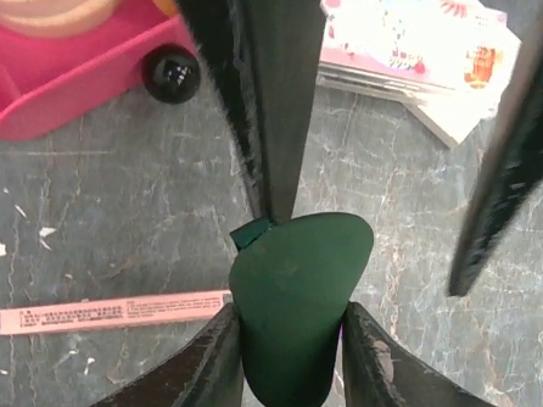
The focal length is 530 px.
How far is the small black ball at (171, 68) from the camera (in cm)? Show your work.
Actual size: about 2.8 cm
Endpoints: (171, 46), (171, 104)
Apparent size = 104 - 46 = 58 px
Depth = focal length * actual size / apparent size = 530 * 2.8 / 58 = 25.6 cm
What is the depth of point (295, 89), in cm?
12.4
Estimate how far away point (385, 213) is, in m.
0.313
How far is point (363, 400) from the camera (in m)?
0.098
